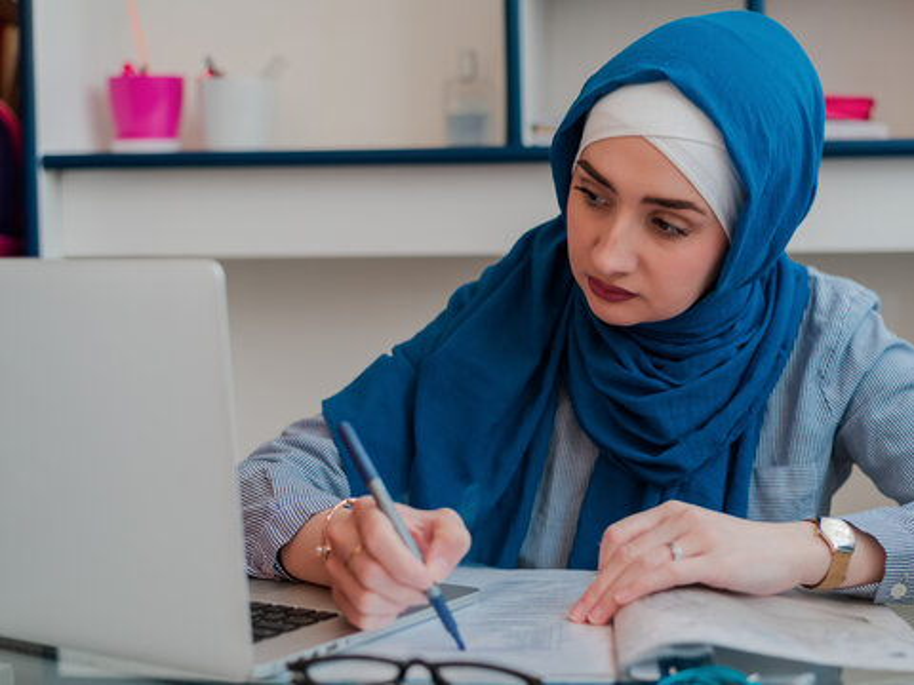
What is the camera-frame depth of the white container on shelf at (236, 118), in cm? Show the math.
Edges: (199, 112), (274, 112)
Actual size across the view ≈ 14.0 cm
Apparent size = 274 − 199 = 75 px
Focal length ≈ 1190 px
Distance from the camera = focal length × actual size ÷ apparent size = 1190 × 14.0 ÷ 75 = 222.1 cm
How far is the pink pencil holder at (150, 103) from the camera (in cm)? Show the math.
Edges: (109, 104), (182, 104)
Actual size across the view ≈ 13.5 cm
Apparent size = 182 − 109 = 73 px
Distance from the camera = focal length × actual size ÷ apparent size = 1190 × 13.5 ÷ 73 = 220.1 cm
